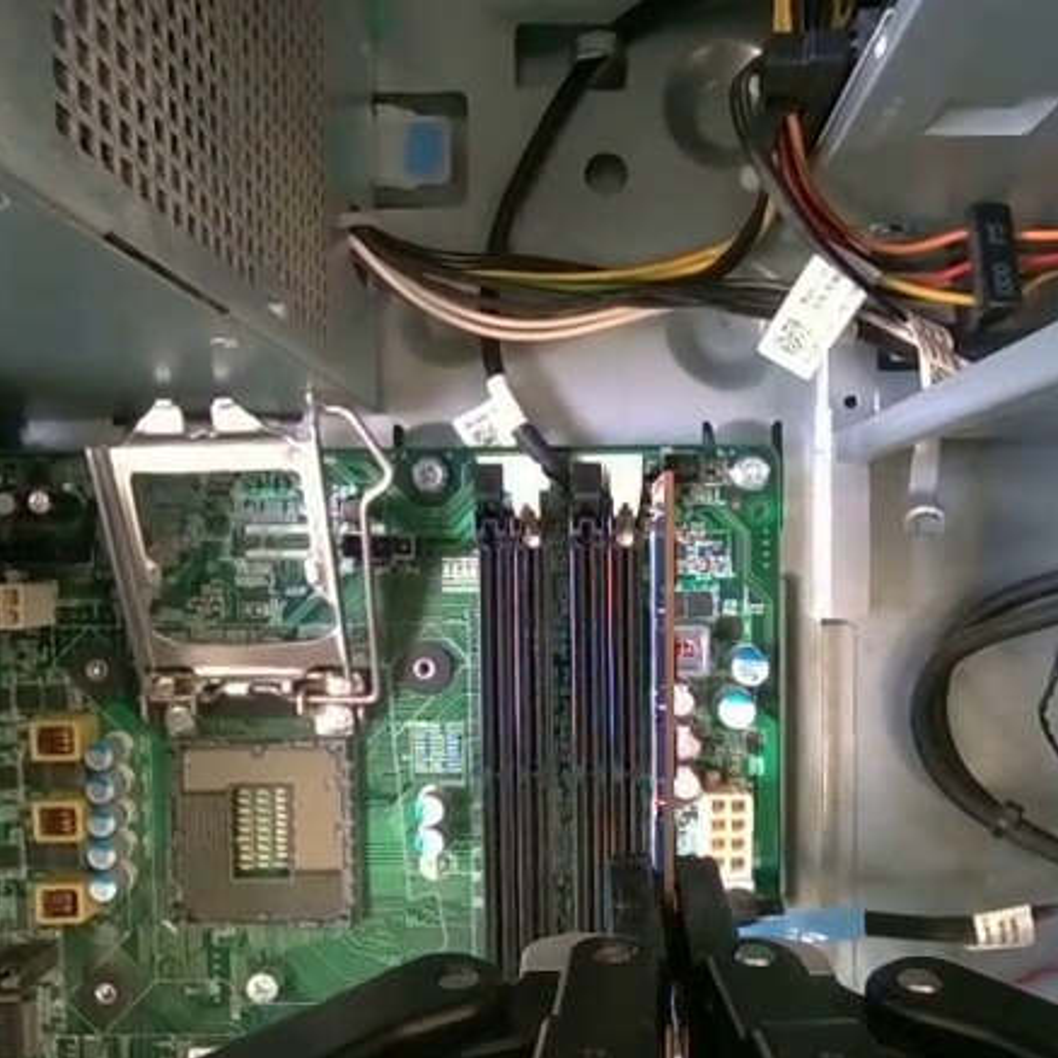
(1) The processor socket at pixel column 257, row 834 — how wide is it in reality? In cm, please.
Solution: 4.0 centimeters.
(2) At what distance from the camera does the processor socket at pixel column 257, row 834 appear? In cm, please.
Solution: 21.7 centimeters.
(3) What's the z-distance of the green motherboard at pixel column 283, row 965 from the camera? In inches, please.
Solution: 8.6 inches.
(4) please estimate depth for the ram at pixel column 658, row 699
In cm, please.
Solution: 20.9 centimeters.
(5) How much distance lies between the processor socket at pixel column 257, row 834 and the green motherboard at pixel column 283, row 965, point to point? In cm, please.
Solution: 3.1 centimeters.
